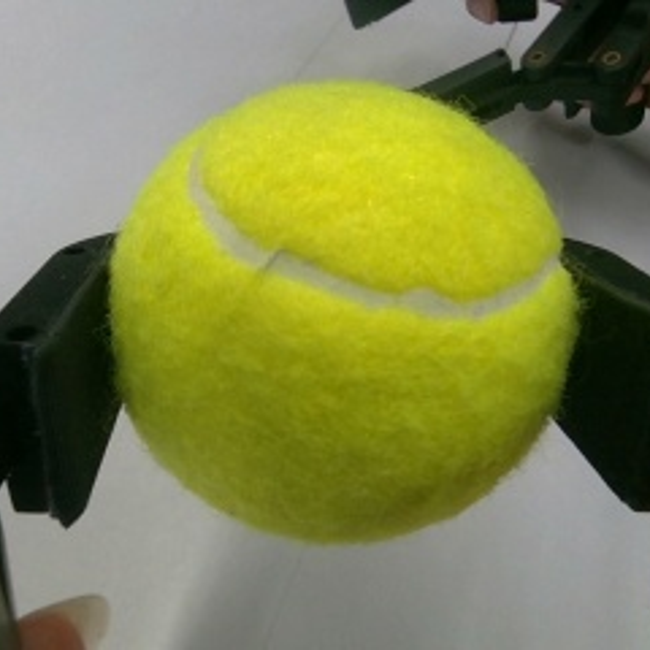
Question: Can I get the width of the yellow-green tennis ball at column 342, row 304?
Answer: 2.6 inches

